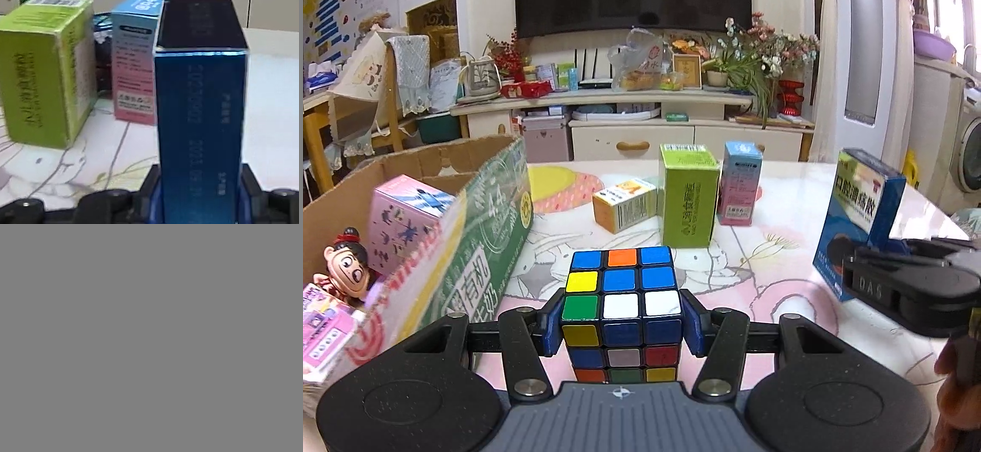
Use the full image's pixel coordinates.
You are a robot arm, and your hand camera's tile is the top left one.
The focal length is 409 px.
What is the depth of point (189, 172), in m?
0.10
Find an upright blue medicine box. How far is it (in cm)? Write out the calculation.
Location: (200, 128)
Edge pixels: (158, 139), (242, 139)
Apparent span = 242 − 158 = 84 px
Actual span ≈ 2.1 cm
Depth = focal length × actual span ÷ apparent span = 409 × 2.1 ÷ 84 = 10.2 cm
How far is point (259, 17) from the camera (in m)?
1.28
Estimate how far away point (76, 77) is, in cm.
25.5
